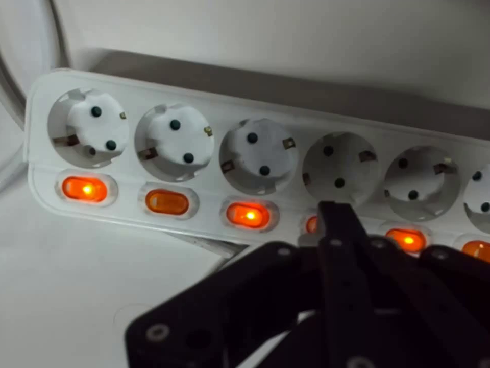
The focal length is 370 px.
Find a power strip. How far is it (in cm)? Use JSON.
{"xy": [155, 156], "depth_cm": 19.9}
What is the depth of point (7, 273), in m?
0.256
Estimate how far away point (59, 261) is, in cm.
25.5
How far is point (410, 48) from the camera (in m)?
0.216
